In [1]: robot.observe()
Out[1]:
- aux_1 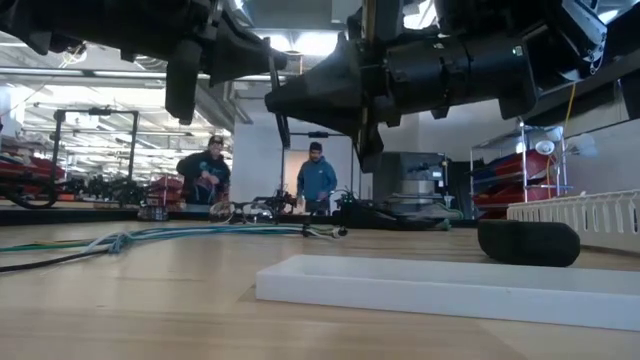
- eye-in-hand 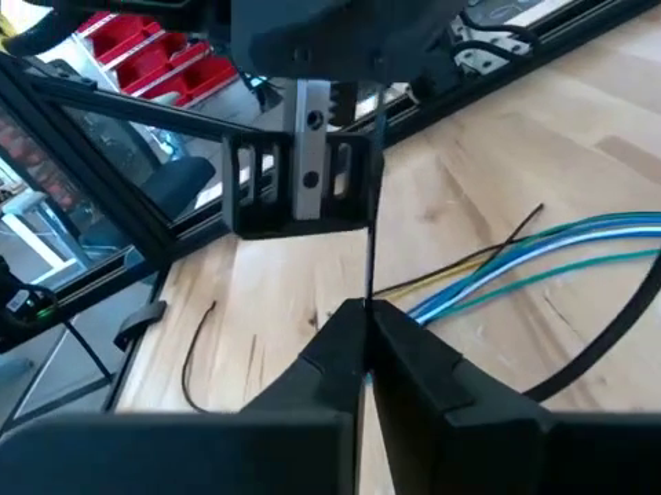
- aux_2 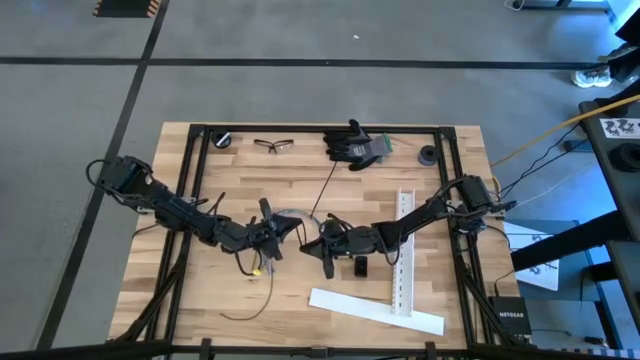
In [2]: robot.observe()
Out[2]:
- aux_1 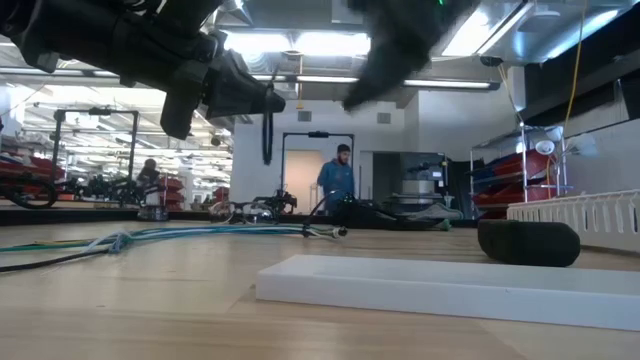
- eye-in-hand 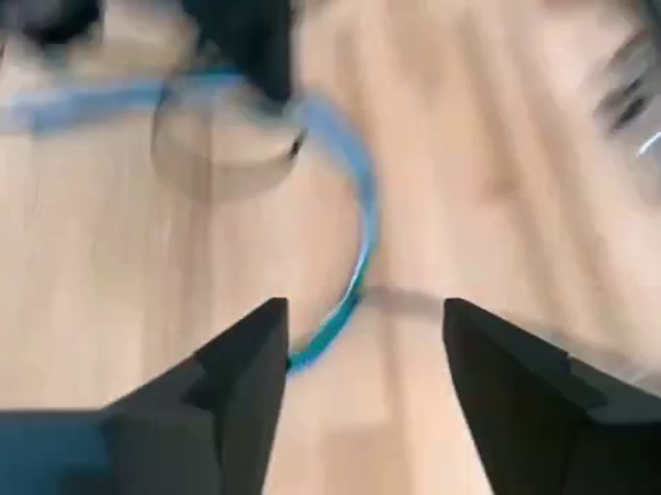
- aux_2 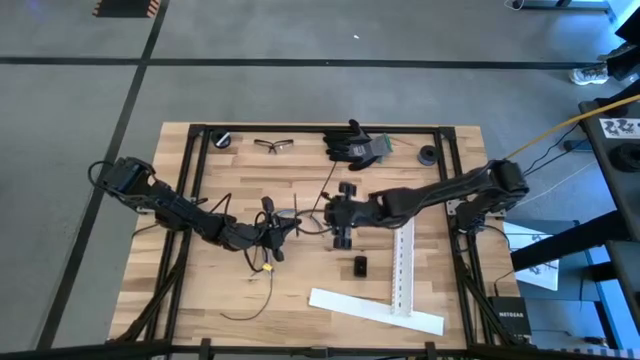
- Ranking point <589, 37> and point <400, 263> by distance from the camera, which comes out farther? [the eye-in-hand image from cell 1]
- Point <589, 37>.
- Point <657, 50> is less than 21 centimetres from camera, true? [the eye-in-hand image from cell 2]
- No.
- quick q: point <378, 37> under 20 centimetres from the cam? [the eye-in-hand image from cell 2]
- No.
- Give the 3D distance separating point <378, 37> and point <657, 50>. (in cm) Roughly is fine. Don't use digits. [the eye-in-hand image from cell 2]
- Twenty-seven centimetres.
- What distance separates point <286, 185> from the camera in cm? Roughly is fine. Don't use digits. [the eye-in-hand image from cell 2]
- Twenty-eight centimetres.
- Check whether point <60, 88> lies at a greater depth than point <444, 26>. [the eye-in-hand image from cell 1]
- Yes.
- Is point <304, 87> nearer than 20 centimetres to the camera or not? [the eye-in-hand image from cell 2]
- No.
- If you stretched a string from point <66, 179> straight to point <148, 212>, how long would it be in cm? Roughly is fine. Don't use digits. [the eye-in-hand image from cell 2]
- Five centimetres.
